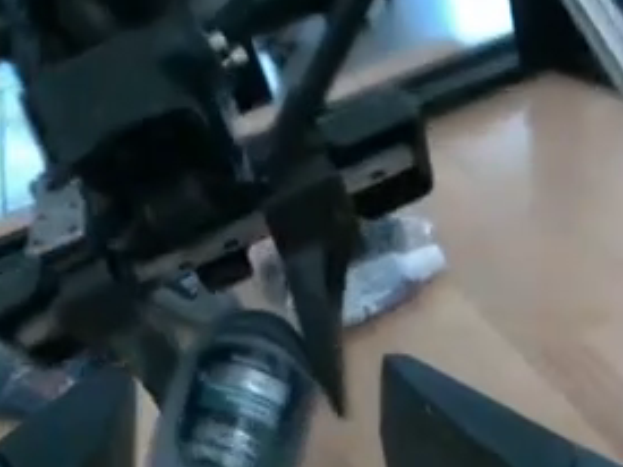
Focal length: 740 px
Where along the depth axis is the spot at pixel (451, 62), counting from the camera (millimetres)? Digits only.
665
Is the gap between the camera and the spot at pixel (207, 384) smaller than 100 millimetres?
No.
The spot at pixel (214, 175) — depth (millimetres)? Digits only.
261
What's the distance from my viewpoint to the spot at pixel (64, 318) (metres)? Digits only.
0.246
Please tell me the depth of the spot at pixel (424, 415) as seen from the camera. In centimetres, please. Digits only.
9.1
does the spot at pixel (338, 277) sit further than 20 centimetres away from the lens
Yes.
